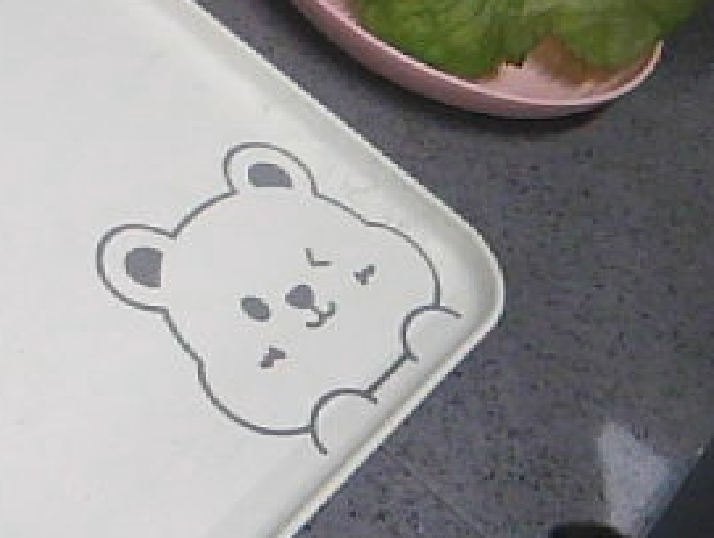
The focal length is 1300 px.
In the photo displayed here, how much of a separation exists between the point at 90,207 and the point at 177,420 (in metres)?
0.084

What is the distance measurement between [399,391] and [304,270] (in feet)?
0.174

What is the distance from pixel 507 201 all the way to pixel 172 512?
212 millimetres

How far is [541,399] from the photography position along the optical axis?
1.483ft

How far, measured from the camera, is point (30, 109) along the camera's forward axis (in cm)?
43.8

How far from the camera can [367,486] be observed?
0.398 meters

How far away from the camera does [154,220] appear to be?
42.8cm

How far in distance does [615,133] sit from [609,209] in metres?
0.051

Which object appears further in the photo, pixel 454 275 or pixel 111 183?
pixel 454 275

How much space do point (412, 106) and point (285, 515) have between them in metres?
0.211

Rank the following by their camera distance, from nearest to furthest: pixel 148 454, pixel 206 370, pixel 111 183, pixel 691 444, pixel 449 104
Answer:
pixel 148 454 < pixel 206 370 < pixel 111 183 < pixel 691 444 < pixel 449 104

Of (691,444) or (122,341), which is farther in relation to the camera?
(691,444)

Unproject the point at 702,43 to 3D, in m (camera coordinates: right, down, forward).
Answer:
(0.164, -0.108, 0.652)

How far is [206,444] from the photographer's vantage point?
37.9 cm

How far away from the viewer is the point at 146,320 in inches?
15.71

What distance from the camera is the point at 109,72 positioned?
0.466 metres

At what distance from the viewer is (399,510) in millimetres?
397

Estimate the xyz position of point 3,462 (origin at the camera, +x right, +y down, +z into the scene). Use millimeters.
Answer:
(-96, 53, 347)

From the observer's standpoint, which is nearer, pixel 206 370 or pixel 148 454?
pixel 148 454

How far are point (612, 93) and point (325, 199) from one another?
14.8 centimetres

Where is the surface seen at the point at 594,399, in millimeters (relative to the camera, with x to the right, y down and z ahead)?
(82, 46, 463)

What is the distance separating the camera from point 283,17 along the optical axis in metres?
0.534

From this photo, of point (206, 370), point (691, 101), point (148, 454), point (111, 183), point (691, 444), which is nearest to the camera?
point (148, 454)
